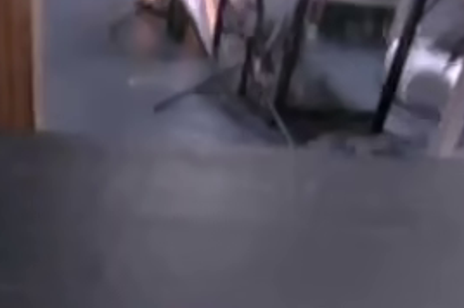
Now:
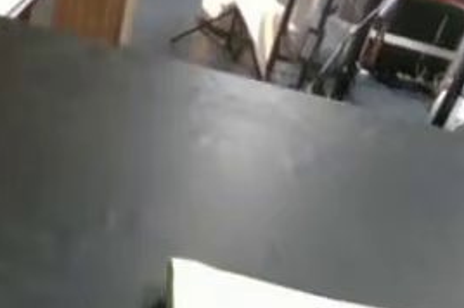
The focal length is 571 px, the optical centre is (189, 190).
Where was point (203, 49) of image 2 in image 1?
[145, 33]
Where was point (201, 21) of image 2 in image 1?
[139, 5]
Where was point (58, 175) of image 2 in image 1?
out of view
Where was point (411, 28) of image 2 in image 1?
out of view
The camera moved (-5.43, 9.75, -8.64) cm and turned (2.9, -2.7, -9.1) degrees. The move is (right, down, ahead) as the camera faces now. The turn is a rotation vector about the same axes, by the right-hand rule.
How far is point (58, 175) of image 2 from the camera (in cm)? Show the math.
In image 1: out of view, so can't triangulate
Depth by eye ≈ 35.2 cm
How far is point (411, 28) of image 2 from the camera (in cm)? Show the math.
In image 1: out of view, so can't triangulate
Depth by eye ≈ 382.8 cm
